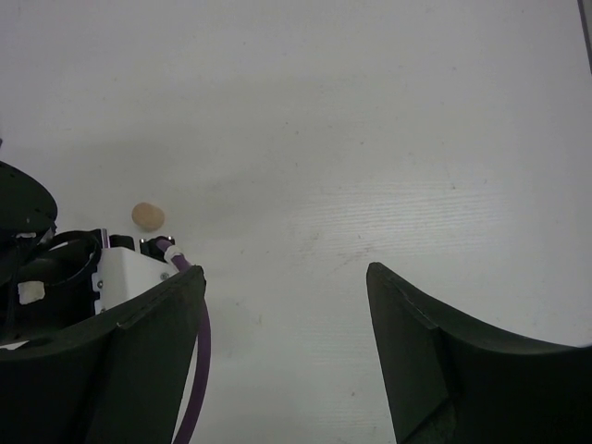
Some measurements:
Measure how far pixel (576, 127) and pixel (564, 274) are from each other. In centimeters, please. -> 18 cm
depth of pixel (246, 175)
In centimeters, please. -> 47 cm
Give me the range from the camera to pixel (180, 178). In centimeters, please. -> 48 cm
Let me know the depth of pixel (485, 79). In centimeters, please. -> 46 cm
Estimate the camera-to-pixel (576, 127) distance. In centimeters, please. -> 44 cm
